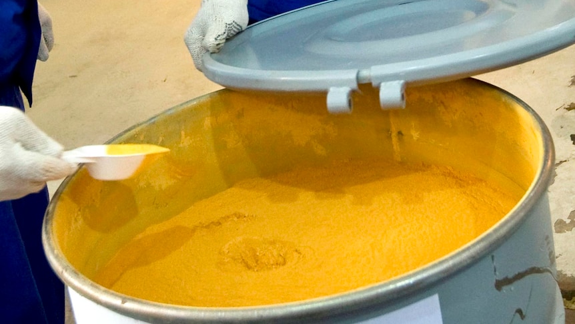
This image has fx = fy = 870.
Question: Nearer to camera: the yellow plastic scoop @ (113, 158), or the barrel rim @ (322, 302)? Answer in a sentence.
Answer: Between the yellow plastic scoop @ (113, 158) and the barrel rim @ (322, 302), the one closer to the camera is the barrel rim.

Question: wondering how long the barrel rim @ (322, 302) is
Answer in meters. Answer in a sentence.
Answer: At its longest, the barrel rim @ (322, 302) measures roughly 0.533 meters.

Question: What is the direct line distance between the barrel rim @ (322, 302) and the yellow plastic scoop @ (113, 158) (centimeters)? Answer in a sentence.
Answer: The barrel rim @ (322, 302) and the yellow plastic scoop @ (113, 158) are 42.6 centimeters apart.

